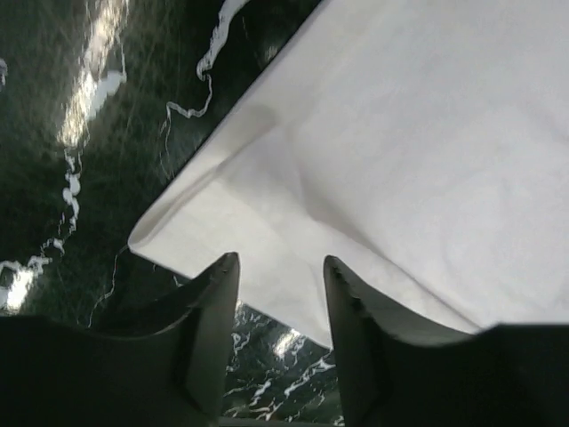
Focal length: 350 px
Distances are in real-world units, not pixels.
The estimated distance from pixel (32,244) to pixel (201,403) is 185 millimeters.
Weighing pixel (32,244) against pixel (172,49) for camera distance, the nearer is pixel (172,49).
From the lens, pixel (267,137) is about 184 millimeters away.
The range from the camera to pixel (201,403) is 68 millimeters.
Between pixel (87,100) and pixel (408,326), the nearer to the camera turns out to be pixel (408,326).
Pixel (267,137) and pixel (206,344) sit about 133 millimeters from each other.
